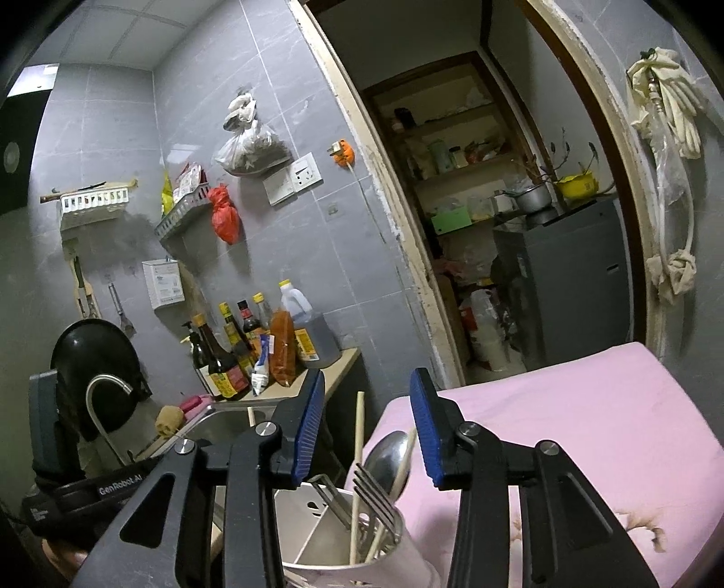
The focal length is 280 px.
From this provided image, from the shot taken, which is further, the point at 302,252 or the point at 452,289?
the point at 452,289

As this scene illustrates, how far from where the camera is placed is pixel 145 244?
0.731 metres

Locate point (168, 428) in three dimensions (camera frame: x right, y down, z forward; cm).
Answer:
(-55.1, 34.7, 58.2)

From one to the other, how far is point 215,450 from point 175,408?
32.68 inches

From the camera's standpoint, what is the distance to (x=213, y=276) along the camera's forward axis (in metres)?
0.884

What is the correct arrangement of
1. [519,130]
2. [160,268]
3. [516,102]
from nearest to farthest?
[160,268], [516,102], [519,130]

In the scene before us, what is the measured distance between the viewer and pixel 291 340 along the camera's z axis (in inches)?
28.10

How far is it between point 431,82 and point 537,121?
84.4 centimetres

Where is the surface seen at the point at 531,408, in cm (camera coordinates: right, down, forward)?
(22.5, 14.0, 30.7)

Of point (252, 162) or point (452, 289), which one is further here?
point (452, 289)

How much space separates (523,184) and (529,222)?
2.217 feet

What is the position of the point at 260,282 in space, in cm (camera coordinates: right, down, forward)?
(-32.3, -6.9, 82.7)

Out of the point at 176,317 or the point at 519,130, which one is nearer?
the point at 176,317

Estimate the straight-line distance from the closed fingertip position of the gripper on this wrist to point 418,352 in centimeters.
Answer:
64.3

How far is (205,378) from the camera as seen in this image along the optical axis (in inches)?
28.77

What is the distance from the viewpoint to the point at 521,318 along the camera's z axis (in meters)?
1.291

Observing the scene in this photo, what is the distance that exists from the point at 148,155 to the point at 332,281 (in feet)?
3.129

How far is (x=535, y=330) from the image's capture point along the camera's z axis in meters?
1.068

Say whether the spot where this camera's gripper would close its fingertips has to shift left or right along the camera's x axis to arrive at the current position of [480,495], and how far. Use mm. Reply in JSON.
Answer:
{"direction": "right", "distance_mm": 28}

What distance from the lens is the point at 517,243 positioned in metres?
0.968

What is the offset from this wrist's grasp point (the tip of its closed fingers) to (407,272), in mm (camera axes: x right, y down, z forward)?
(107, -117, 563)

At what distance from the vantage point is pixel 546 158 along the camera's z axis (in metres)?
1.279

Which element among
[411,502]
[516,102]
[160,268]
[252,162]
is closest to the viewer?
[411,502]

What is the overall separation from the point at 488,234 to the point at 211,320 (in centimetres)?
171.3

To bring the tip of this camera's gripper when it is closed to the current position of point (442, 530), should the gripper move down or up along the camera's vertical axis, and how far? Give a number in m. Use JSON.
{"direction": "down", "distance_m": 0.189}

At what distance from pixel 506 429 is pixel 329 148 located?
0.711 metres

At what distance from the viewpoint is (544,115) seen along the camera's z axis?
102.1 centimetres
